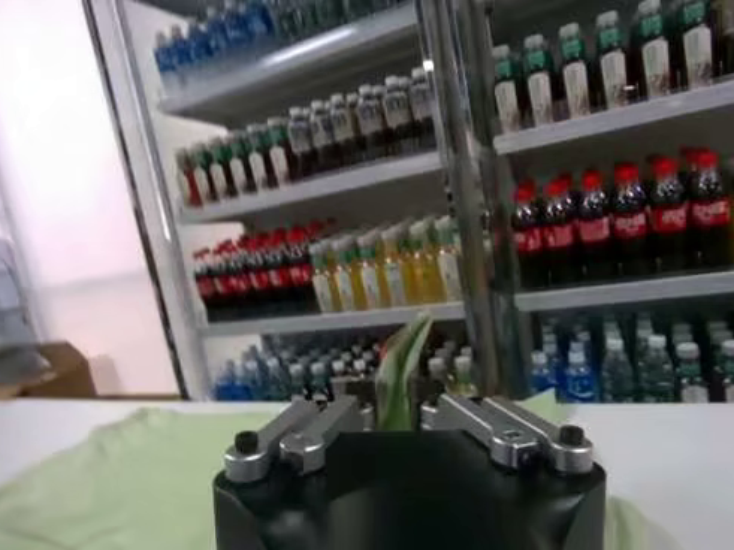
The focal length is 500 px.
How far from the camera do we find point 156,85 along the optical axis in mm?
2246

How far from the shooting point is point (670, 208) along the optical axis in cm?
96.6

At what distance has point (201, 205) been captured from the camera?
5.029 ft

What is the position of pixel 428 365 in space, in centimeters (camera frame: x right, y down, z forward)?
(15.6, 22.9, 124.9)

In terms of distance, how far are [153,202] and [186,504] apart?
2183 mm

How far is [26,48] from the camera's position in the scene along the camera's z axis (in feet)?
8.21

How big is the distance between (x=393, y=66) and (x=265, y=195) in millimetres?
505

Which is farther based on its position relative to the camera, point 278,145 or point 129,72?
point 129,72

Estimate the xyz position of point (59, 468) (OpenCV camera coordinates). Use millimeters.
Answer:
(-317, 199, 513)

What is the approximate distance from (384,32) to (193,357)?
5.851 feet

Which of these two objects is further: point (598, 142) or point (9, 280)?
point (9, 280)

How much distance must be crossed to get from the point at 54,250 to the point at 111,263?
1.429 ft

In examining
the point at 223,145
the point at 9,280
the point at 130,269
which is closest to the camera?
the point at 223,145

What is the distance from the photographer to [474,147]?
40.58 inches

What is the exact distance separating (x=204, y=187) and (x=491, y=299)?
931 mm

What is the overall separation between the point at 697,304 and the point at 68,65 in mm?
2765

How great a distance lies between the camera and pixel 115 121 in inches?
56.65

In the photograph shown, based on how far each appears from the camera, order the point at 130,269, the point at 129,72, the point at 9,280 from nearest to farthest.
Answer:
the point at 129,72 < the point at 130,269 < the point at 9,280

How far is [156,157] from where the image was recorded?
90.59 inches

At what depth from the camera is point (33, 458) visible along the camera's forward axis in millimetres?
574

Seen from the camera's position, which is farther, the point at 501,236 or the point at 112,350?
the point at 112,350

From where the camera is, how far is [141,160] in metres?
2.31

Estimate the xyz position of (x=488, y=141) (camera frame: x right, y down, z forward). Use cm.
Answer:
(26.9, -29.6, 109.3)
